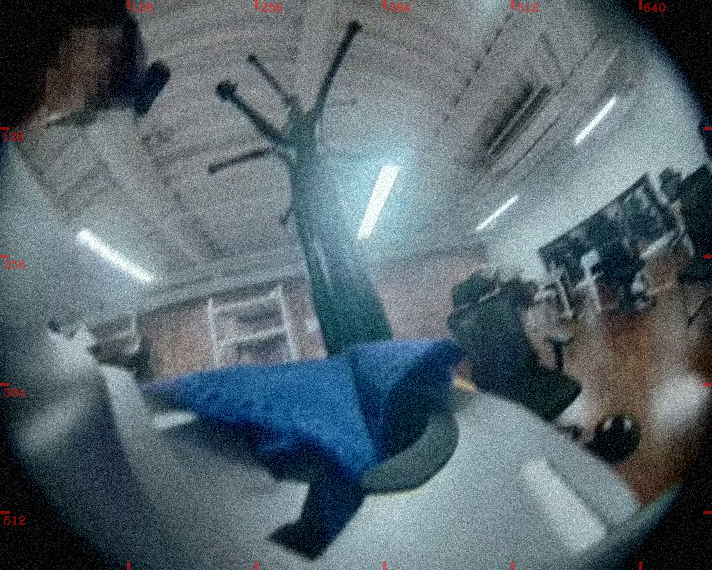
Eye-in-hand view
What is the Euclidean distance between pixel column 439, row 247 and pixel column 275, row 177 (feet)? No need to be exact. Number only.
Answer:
12
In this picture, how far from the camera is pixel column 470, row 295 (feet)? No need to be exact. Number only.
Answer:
4
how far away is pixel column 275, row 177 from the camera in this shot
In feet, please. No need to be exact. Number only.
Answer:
5
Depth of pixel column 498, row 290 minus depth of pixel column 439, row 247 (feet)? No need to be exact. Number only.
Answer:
-10
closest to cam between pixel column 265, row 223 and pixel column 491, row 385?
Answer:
pixel column 491, row 385
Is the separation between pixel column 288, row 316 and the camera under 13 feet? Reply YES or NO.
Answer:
YES
